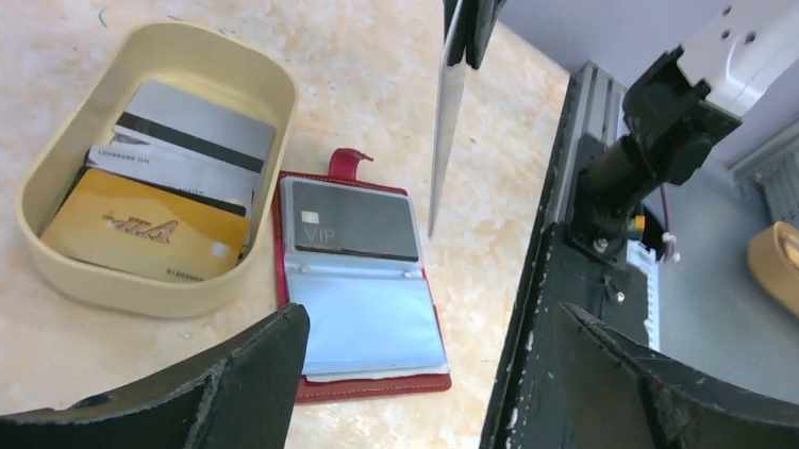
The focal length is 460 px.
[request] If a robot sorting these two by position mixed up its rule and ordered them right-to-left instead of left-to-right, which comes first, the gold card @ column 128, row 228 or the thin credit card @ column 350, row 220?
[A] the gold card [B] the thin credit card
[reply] B
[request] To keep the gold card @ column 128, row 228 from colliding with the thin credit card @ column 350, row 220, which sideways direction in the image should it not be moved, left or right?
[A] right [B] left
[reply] A
